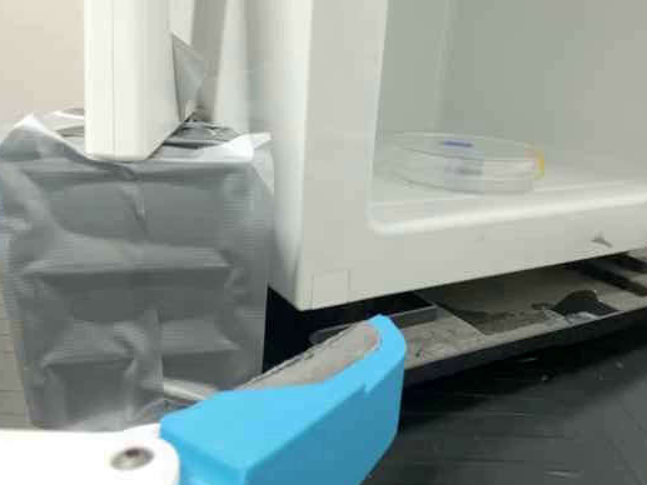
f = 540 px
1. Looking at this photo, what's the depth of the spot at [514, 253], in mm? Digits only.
263
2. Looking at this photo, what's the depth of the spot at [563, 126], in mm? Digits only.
392
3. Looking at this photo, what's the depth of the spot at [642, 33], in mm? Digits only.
349
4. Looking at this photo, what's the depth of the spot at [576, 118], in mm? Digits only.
385
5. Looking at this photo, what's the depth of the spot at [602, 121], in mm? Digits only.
370
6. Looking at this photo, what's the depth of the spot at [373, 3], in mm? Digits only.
185
